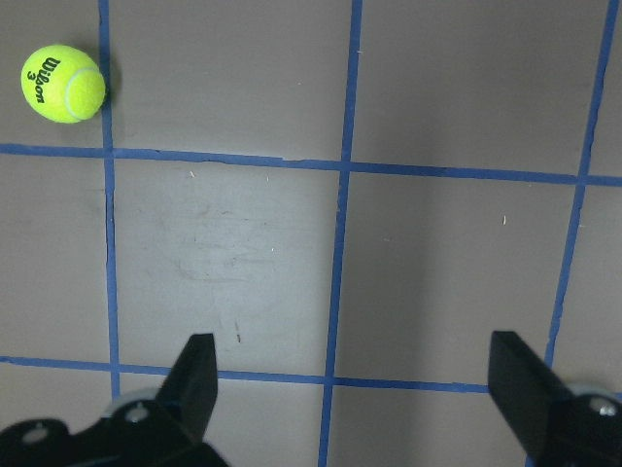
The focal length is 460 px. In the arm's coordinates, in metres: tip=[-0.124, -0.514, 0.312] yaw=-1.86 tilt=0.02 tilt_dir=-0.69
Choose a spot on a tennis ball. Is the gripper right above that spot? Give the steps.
Tennis ball: at (63, 84)
Where the gripper would land: (334, 213)
Gap right in the image ≈ -0.230 m
Gap up in the image ≈ 0.123 m
Image right, in the arm's axes = (cos(yaw), sin(yaw)) = (cos(-1.86), sin(-1.86)) = (-0.285, -0.958)
Image up, in the arm's axes = (-sin(yaw), cos(yaw)) = (0.958, -0.285)
Move = gap right · image right + gap up · image up = -0.230 · (-0.285, -0.958) + 0.123 · (0.958, -0.285) = (0.183, 0.185) m
Target = tip + move = (-0.124, -0.514) + (0.183, 0.185) = (0.059, -0.329) m
Distance to move = √(0.183² + 0.185²) = 0.260 m
Lined up (within 0.02 m)? 0.260 ≥ 0.02, so no
